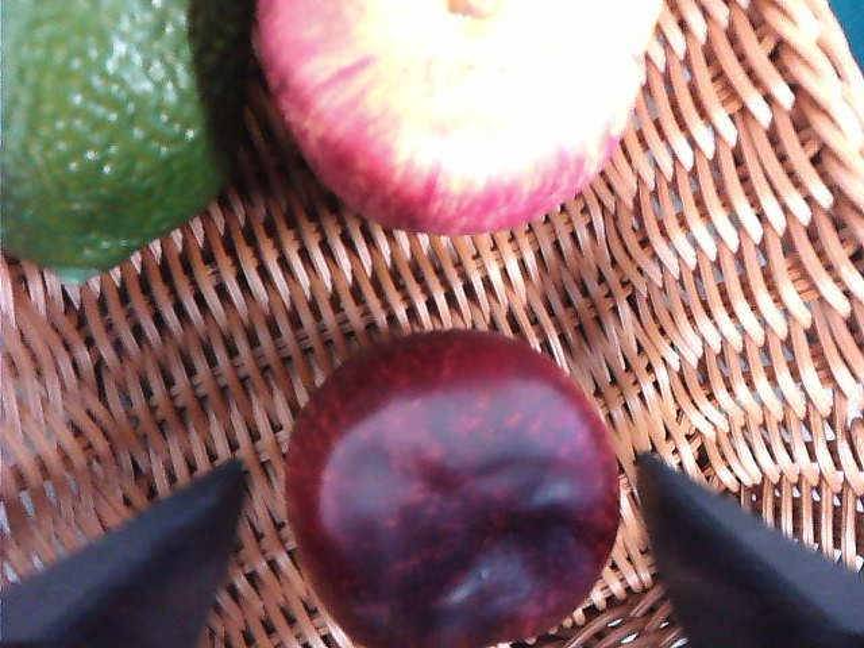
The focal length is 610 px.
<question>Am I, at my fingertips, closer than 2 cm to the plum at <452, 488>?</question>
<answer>Nope</answer>
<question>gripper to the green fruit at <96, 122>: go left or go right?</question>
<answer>left</answer>
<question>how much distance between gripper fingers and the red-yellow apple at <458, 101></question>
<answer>The gap is 0.070 m.</answer>
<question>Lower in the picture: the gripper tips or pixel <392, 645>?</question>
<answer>In the picture, pixel <392, 645> appears lower than the gripper tips.</answer>
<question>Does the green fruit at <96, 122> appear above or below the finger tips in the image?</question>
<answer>In the image, the green fruit at <96, 122> is above the finger tips.</answer>
